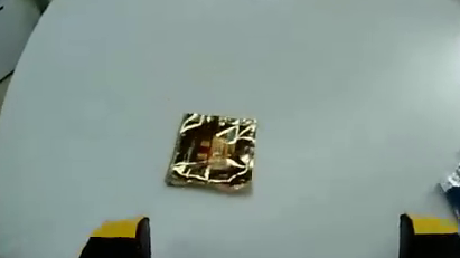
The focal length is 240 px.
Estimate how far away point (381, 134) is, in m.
0.190
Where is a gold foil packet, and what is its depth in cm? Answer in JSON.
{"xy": [212, 153], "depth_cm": 17.2}
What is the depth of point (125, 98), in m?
0.201
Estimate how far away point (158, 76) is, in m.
0.219
